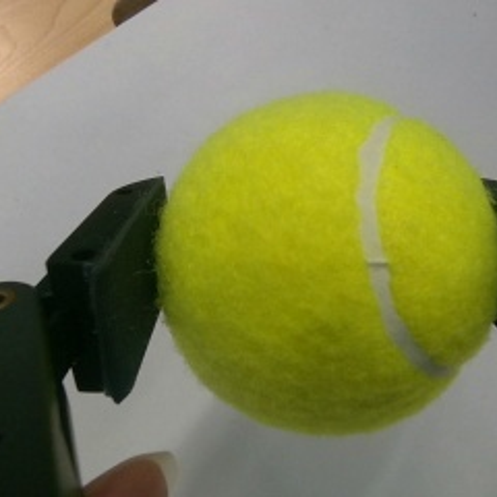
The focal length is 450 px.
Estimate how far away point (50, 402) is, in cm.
5.6
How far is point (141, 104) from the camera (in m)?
0.240
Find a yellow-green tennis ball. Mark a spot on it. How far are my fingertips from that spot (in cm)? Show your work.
Where the fingertips would meet: at (309, 229), depth ≈ 10.8 cm
Yellow-green tennis ball: at (330, 261), depth ≈ 7.5 cm
Ahead = object depth - fingertip depth = 7.5 - 10.8 = -3.3 cm
Right of the fingertips ≈ 0.2 cm
Down from the fingertips ≈ 0.7 cm
Distance = √(ahead² + right² + down²) = √((-3.3)² + 0.2² + 0.7²) = 3.4 cm
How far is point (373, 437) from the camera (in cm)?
18.4
